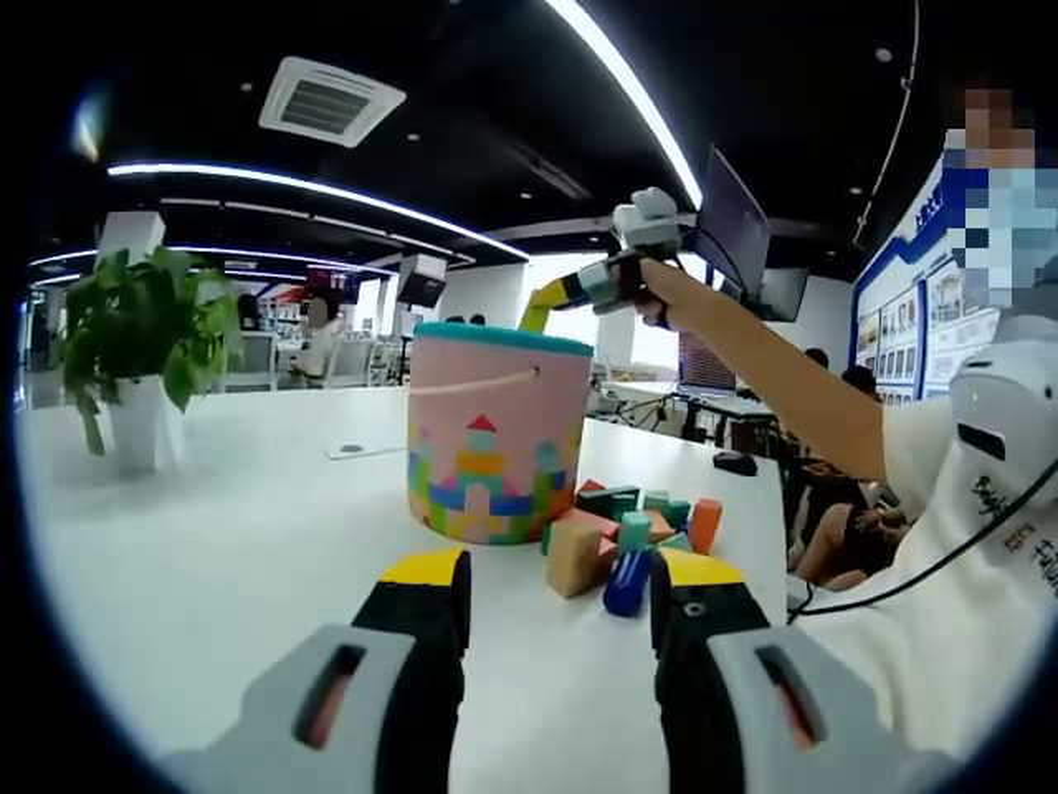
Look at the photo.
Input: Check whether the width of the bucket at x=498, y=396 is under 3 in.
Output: no
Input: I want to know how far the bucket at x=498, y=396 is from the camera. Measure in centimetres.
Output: 29 cm
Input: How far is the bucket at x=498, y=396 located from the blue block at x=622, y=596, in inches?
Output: 7 in
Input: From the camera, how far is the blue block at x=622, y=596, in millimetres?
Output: 226 mm
